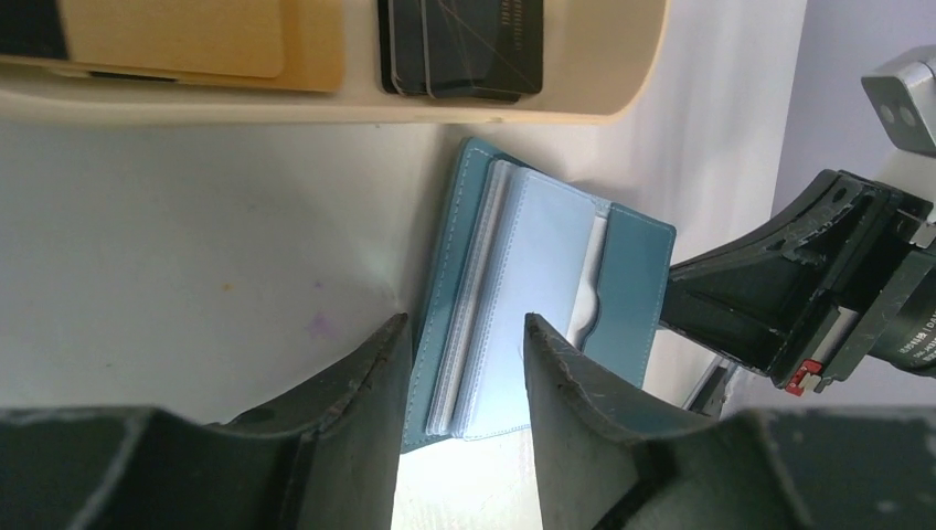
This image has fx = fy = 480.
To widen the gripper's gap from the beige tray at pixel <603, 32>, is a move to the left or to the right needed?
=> left
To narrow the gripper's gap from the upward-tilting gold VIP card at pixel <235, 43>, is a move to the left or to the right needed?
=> left
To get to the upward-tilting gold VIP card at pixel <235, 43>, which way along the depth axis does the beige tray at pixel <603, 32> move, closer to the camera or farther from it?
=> closer
